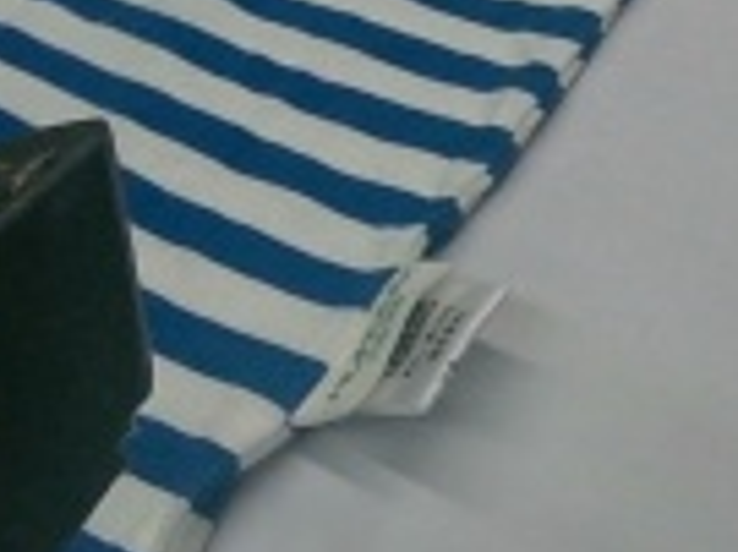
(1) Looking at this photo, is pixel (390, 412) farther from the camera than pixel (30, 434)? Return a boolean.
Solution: true
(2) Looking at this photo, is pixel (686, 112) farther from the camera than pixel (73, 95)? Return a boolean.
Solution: false
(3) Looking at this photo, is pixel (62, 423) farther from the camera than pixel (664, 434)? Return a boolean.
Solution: false
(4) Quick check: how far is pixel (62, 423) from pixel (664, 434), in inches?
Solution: approx. 4.4 inches
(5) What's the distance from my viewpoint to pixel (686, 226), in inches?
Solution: approx. 7.7 inches
